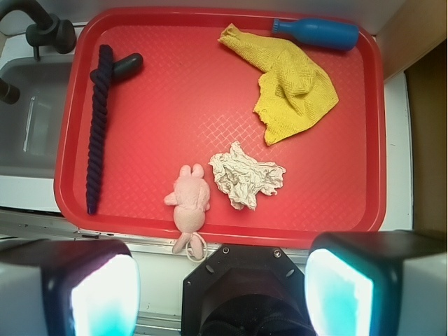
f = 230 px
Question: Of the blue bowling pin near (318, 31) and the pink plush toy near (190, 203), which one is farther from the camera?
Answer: The blue bowling pin.

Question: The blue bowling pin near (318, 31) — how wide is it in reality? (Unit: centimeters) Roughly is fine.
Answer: 3 cm.

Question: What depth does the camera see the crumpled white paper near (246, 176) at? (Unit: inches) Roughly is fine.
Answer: 10 in.

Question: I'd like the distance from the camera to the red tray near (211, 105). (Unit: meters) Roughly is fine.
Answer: 0.30 m.

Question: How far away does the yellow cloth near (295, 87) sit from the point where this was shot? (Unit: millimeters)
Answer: 284 mm.

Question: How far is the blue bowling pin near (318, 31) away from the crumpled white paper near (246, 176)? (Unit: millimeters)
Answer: 216 mm.

